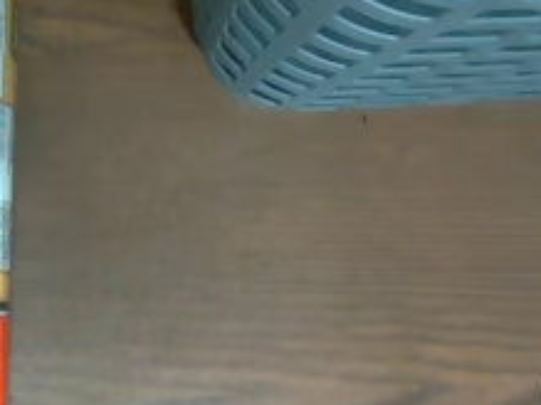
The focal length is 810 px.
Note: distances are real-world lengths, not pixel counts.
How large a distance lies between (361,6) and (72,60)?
0.708ft

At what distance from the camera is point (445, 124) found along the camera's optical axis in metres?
0.479

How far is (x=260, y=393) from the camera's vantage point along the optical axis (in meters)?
0.424

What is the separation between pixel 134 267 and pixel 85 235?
0.030m

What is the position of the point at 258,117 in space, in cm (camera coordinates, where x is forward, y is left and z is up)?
(44.6, 0.8, 4.7)

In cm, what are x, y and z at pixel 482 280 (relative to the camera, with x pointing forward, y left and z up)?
(47.2, -11.0, -4.0)

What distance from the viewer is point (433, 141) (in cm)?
47.5

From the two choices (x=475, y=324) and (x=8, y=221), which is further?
(x=475, y=324)

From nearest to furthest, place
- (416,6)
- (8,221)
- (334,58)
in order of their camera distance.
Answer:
(416,6) < (334,58) < (8,221)

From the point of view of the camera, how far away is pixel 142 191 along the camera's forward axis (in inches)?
16.53

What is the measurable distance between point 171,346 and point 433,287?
0.146 meters

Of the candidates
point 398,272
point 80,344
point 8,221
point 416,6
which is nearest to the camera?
point 416,6

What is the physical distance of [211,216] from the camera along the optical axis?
1.411 feet

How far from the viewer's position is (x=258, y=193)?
0.439 meters

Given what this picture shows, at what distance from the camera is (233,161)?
43.8cm

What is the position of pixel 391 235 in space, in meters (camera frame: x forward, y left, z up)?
(0.459, -0.062, -0.017)

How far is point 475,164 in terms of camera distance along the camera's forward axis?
48.1cm

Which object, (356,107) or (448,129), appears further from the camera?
(448,129)

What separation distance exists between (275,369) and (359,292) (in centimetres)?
6.1

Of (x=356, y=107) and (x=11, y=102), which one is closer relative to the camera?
(x=11, y=102)

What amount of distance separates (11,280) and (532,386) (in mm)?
339

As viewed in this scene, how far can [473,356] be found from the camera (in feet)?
1.520

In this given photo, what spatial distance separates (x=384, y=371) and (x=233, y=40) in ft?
0.645
